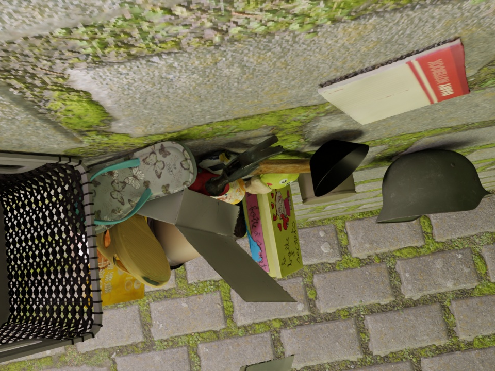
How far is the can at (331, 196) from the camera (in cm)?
108.9
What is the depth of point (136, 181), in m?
0.665
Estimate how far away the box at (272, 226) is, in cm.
108.3
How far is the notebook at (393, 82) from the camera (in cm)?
59.3
